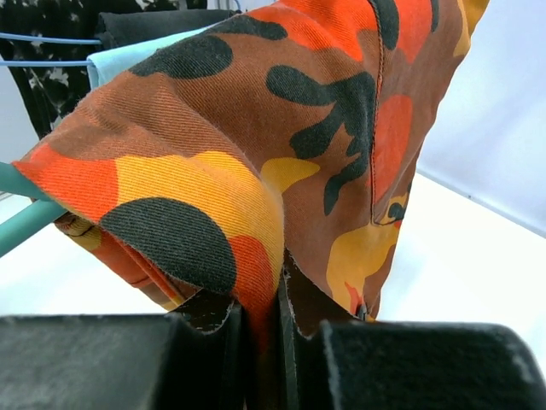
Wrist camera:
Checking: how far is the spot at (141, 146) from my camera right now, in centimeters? 9.2
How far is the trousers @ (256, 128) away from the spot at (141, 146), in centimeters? 4.4
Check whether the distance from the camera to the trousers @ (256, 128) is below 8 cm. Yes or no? no
